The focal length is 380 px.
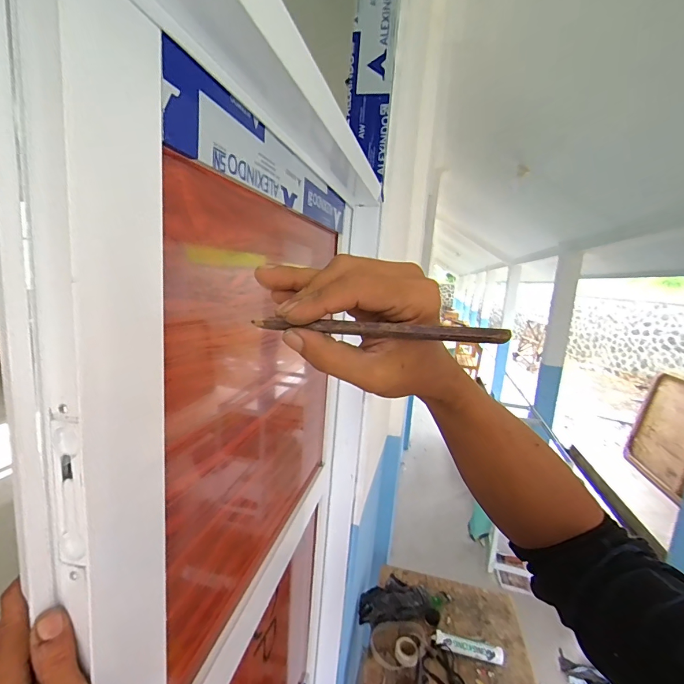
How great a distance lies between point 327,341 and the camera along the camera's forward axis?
0.790 feet

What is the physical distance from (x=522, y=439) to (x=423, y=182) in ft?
5.063

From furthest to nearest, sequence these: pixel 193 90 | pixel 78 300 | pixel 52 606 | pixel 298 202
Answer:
1. pixel 298 202
2. pixel 193 90
3. pixel 52 606
4. pixel 78 300

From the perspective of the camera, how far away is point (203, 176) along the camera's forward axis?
359 mm

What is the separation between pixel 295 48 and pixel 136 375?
33.2 cm

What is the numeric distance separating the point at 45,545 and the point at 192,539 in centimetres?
23.4

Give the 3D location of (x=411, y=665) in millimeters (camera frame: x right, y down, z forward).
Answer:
(230, 1076, 1269)

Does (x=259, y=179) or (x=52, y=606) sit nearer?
(x=52, y=606)

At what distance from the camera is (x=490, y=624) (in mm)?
1458

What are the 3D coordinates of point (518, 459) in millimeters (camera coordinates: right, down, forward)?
(147, 98, 318)

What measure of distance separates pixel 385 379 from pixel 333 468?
2.881ft

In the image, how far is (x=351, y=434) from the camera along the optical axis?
1.066m

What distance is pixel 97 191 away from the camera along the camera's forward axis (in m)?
0.247

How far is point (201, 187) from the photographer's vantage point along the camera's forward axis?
1.191 ft

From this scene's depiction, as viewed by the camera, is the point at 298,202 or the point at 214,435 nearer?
the point at 214,435

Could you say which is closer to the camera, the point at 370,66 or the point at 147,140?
the point at 147,140

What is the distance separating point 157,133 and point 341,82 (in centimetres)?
83.2

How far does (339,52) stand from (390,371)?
3.332ft

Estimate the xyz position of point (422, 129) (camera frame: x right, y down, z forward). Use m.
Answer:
(0.332, -0.882, 1.580)

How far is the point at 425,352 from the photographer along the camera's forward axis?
0.851ft

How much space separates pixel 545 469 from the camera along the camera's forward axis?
0.325 m

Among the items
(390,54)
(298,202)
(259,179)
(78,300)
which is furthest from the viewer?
(390,54)

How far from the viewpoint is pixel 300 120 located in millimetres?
552
